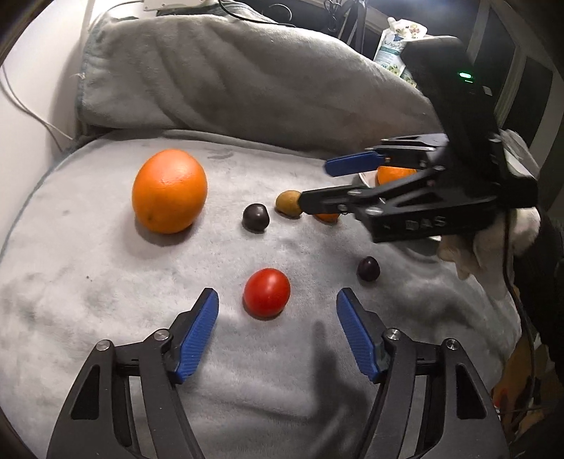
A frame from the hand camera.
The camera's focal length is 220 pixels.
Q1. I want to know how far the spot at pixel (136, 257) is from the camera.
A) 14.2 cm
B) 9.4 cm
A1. A

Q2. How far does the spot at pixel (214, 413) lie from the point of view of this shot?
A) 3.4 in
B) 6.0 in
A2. A

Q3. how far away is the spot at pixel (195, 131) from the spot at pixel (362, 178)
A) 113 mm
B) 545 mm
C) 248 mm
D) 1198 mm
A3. C

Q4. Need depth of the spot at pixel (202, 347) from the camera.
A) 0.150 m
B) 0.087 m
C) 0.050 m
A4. B

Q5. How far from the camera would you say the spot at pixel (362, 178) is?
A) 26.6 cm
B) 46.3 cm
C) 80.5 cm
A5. A

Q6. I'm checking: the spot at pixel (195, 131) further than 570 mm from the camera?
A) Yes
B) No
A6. B

